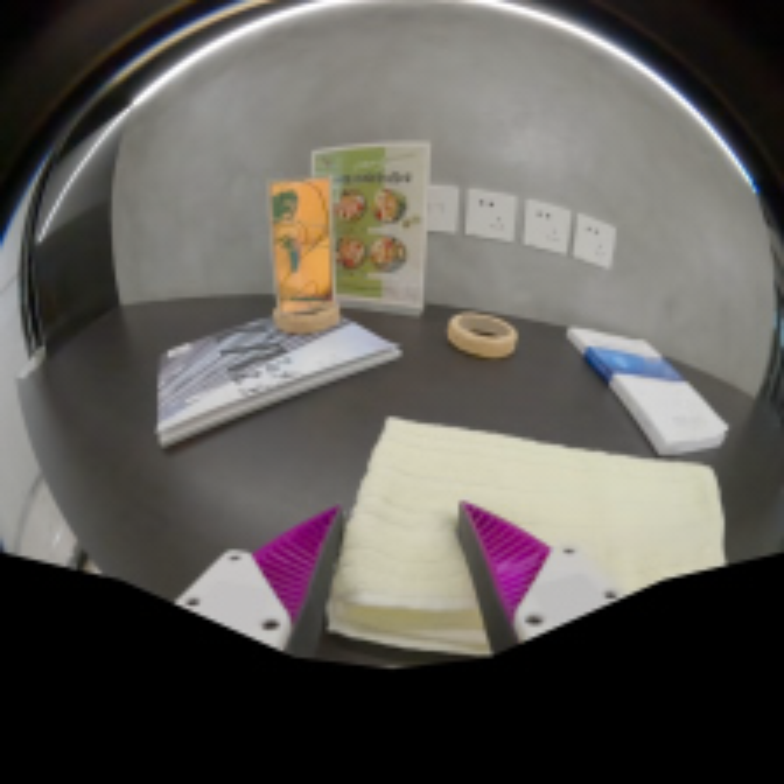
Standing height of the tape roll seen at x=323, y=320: 37 mm
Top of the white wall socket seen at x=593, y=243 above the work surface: 221 mm
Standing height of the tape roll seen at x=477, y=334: 30 mm
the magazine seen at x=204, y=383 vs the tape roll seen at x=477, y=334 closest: the magazine
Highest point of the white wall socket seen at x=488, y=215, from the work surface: 225 mm
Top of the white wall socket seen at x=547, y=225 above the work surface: 226 mm
